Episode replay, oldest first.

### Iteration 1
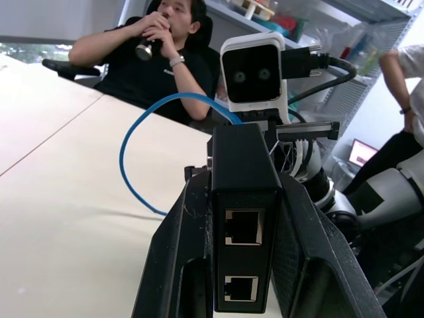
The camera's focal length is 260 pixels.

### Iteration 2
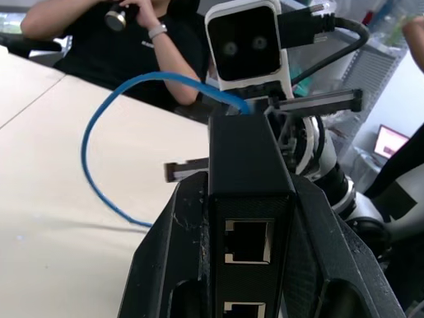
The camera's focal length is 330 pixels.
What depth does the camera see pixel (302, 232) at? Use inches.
2.7in

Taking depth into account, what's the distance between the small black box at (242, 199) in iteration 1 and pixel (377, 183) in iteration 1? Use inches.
14.0in

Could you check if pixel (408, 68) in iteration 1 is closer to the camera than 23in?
no

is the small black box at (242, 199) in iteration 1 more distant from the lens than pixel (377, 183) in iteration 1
no

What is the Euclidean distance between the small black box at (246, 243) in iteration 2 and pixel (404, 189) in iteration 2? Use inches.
13.3in

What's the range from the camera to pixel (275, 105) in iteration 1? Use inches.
7.8in

